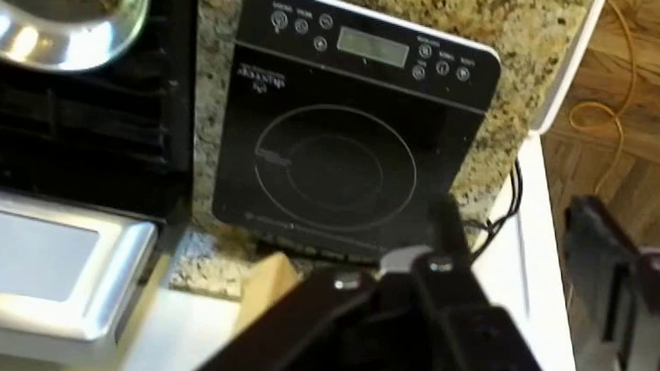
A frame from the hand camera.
Estimate the camera's range to point [160, 116]. Use a full sentence. Answer: The distance between the lens and point [160, 116] is 0.866 meters.
What's the 3D distance point [160, 116] to the black cooktop @ [338, 169]? Use a full sentence. Answer: A straight line from point [160, 116] to the black cooktop @ [338, 169] would be 0.247 meters long.
From the camera's point of view, which is nearer: point [330, 28] or point [530, 352]? Use a full sentence. Answer: Of point [330, 28] and point [530, 352], the lower depth value goes to point [530, 352].
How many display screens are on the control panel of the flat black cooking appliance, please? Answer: There is one display screen on the control panel.
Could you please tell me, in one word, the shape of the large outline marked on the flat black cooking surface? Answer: Circle
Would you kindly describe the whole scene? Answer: A flat black portable cooktop rests on a speckled brown stone counter, with part of a dark stove and a shiny metal vessel to its left. Dark gripper parts reach in from the bottom and right edges. A wooden floor with an orange cord on it can be seen at the upper right.
Work out how much farther the black cooktop @ [338, 169] lies from the camera than point [379, 296] does. Use a full sentence. Answer: Relative to point [379, 296], the black cooktop @ [338, 169] is further back by 0.692 meters.
